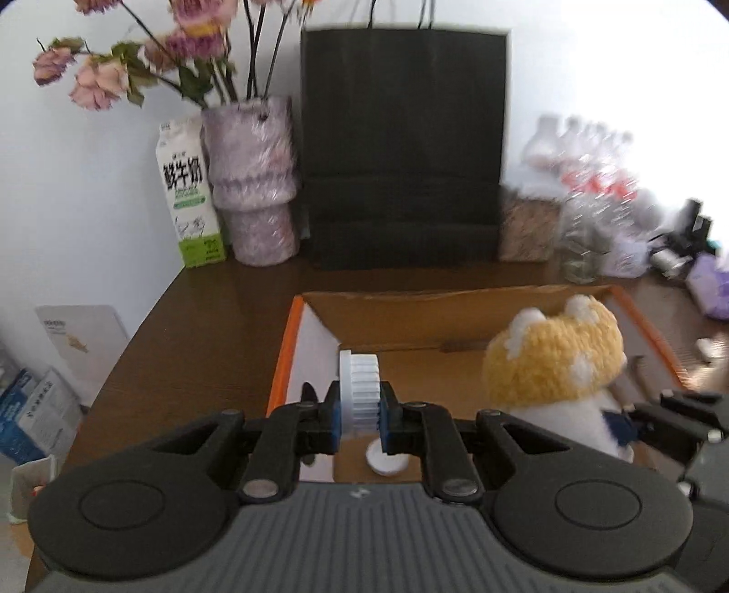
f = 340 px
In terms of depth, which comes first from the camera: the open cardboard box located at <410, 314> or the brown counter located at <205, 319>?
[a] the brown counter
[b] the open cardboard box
[b] the open cardboard box

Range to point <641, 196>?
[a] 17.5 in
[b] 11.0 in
[a] 17.5 in

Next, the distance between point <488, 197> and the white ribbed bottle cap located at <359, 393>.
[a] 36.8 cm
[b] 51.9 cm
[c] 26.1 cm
[a] 36.8 cm

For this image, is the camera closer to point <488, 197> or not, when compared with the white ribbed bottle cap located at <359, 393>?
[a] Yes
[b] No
[b] No

